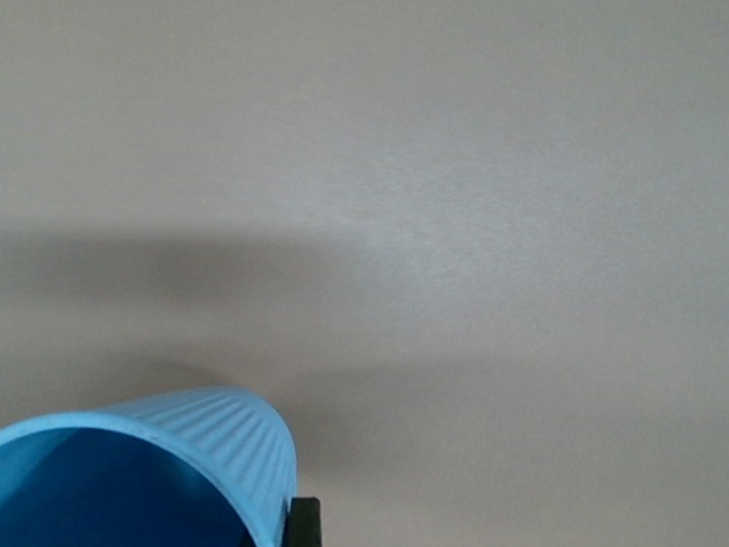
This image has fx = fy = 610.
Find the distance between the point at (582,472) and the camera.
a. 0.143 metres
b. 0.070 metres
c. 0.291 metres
c. 0.291 metres
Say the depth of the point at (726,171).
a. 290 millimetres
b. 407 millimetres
a. 290 millimetres
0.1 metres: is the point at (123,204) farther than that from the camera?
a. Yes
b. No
a. Yes
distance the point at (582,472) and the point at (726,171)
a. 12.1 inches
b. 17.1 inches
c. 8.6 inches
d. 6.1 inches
d. 6.1 inches
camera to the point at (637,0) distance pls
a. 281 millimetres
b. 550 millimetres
a. 281 millimetres
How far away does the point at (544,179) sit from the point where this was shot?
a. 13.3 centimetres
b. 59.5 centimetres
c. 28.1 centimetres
c. 28.1 centimetres
